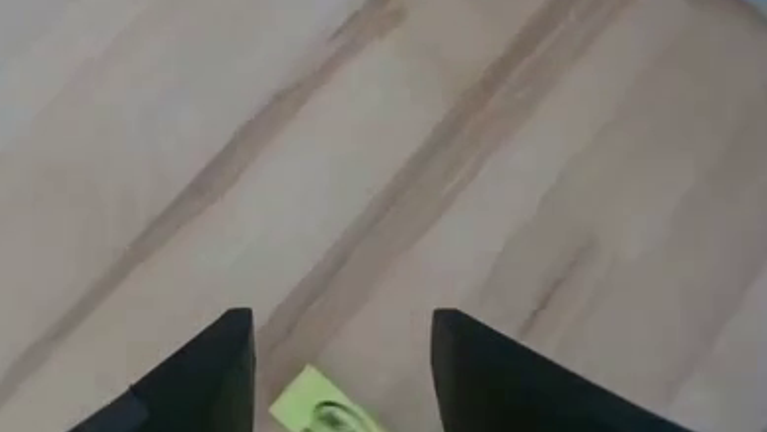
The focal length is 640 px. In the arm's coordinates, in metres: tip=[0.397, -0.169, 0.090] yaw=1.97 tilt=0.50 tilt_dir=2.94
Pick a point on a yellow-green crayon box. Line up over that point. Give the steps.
Yellow-green crayon box: at (316, 411)
Spot straight below the gripper: (235, 306)
Error right in the image: about 0.024 m
Error up in the image: about -0.033 m
Image right, in the arm's axes = (cos(yaw), sin(yaw)) = (cos(1.97), sin(1.97)) = (-0.389, 0.921)
Image up, in the arm's axes = (-sin(yaw), cos(yaw)) = (-0.921, -0.389)
Move = error right * image right + error up * image up = 0.024 * (-0.389, 0.921) + (-0.033) * (-0.921, -0.389) = (0.021, 0.035) m
Goal = tip + move = (0.397, -0.169) + (0.021, 0.035) = (0.418, -0.134) m
Distance to move = sqrt(0.021^2 + 0.035^2) = 0.041 m
Lined up before the move (within 0.02 m)? 0.041 >= 0.02, so no
